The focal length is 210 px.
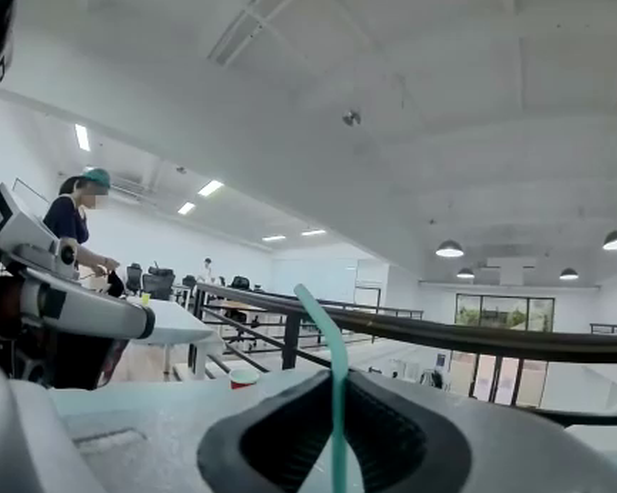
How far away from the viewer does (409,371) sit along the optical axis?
6.932 meters

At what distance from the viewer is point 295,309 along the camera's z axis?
105.3cm

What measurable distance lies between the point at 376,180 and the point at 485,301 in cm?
569.0

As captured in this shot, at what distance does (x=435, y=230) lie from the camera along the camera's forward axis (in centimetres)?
574.2

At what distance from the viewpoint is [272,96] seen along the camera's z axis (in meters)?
2.786

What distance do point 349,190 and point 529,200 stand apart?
4.104m

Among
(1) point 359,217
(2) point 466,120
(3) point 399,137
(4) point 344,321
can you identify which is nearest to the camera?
(4) point 344,321

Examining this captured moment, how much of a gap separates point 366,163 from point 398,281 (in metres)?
3.801

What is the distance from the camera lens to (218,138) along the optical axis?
7.864 feet

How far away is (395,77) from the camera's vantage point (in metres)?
2.342

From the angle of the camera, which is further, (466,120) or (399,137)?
(399,137)

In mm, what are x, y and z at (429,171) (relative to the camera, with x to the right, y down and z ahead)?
(2414, -1573, 3898)

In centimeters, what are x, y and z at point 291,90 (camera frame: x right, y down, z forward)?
(-28.6, -222.3, 277.9)

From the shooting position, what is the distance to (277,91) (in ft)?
9.254

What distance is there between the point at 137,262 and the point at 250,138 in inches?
224.81

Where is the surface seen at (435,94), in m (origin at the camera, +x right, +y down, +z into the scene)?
(1.677, -2.159, 2.389)

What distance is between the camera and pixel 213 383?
1.801ft

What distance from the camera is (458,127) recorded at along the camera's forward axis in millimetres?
2747

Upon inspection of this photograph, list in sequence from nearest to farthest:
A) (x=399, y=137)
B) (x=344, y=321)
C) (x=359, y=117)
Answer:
(x=344, y=321)
(x=359, y=117)
(x=399, y=137)

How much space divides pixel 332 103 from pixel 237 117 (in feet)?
4.664

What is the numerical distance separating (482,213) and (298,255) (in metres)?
5.394
